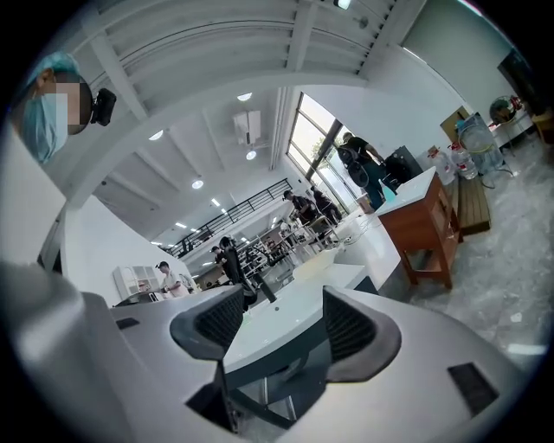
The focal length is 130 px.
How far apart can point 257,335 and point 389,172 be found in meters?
3.227

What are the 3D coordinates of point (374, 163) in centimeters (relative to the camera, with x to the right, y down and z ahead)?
(171.2, -106.1, 193.1)

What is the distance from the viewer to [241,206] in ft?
23.414

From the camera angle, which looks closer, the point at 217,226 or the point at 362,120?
the point at 362,120

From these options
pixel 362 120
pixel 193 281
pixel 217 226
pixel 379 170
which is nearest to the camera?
pixel 379 170

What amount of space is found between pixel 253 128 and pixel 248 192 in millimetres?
3545

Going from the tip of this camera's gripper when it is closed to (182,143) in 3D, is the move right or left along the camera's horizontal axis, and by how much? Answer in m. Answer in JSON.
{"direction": "left", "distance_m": 3.916}

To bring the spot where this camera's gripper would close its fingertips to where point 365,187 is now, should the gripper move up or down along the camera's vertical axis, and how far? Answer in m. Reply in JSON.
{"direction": "up", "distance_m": 0.677}

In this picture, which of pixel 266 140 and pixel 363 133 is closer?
pixel 363 133

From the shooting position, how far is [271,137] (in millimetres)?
5579

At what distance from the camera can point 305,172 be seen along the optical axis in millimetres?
6397

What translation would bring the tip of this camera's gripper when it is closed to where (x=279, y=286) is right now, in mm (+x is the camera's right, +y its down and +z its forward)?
(1, 1234, 2312)

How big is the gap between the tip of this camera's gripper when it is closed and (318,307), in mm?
346

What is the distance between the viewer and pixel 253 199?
7160 millimetres

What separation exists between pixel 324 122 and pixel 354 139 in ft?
8.411

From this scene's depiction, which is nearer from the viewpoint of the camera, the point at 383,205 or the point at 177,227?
the point at 383,205

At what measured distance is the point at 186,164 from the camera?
199.42 inches

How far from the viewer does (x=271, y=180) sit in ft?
24.849

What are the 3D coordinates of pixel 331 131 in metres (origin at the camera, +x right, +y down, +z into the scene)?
(1.732, -2.971, 3.635)

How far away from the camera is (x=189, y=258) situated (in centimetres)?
568.9

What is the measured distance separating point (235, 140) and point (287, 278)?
6234 millimetres

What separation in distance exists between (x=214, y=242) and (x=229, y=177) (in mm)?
3761

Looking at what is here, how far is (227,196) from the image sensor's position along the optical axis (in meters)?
7.276

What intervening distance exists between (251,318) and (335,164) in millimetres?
5205

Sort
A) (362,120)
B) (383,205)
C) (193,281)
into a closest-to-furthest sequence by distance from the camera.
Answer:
(383,205) → (362,120) → (193,281)

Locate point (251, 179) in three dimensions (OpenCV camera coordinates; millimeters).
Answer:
(-1673, -2532, 7492)

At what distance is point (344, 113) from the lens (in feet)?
8.736
